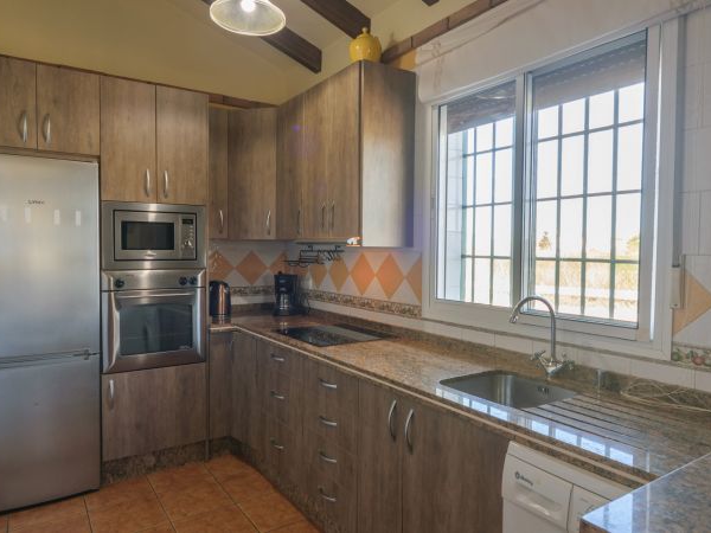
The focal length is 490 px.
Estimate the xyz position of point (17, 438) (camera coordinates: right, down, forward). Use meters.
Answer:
(-1.77, 0.90, 2.54)

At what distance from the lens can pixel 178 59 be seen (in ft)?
11.5

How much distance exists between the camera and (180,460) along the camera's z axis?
310 cm

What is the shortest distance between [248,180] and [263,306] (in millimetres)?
1029

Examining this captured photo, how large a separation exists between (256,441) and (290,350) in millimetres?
777

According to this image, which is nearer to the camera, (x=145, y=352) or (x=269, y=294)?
(x=145, y=352)

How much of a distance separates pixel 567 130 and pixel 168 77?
8.97 feet

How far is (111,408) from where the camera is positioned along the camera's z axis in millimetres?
2804

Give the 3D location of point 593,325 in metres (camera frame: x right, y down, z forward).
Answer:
(0.90, 0.22, 1.85)

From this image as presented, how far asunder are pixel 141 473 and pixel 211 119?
91.7 inches

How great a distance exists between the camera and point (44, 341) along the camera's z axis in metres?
2.60

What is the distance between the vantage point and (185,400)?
305cm

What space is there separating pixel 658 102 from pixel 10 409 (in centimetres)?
321

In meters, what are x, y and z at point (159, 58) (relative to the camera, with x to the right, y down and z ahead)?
(-1.37, -1.46, 3.42)

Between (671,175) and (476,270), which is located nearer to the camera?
(671,175)

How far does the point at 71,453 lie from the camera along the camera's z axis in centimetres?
269

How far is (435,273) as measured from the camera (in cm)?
261

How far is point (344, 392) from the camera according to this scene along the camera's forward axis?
2.11 meters

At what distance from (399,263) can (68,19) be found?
2606mm

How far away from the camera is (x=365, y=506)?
6.51 feet

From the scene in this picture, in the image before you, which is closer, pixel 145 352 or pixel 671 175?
pixel 671 175

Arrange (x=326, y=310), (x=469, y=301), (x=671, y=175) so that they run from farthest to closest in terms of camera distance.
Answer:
(x=326, y=310) > (x=469, y=301) > (x=671, y=175)

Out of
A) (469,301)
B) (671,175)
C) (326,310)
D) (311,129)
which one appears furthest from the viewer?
(326,310)
